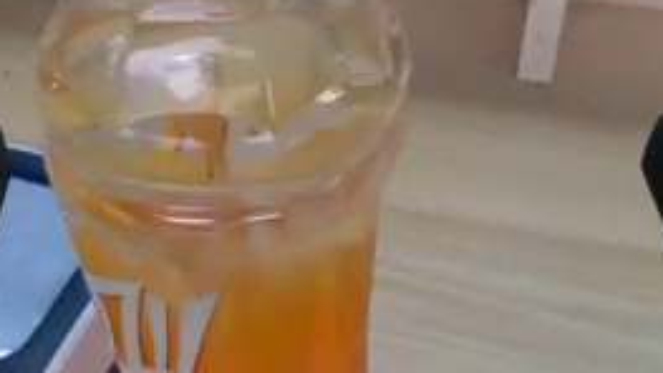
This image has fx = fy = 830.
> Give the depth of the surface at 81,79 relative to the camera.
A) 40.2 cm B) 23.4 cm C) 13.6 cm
C)
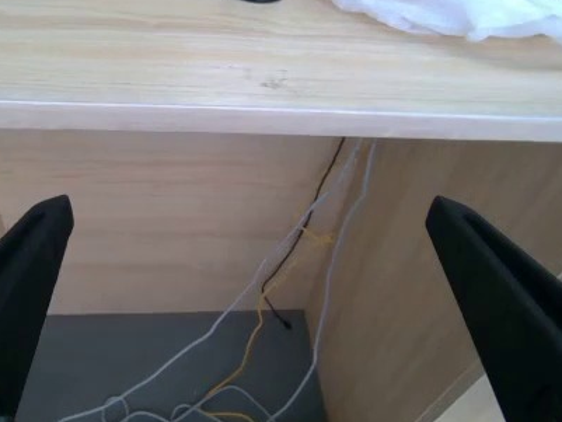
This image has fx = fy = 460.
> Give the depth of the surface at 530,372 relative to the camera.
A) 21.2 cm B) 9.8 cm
B)
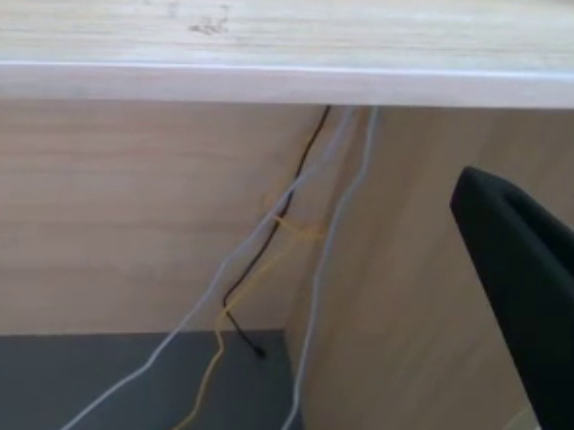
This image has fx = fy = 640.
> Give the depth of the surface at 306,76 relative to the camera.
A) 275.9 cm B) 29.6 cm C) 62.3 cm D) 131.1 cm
B)
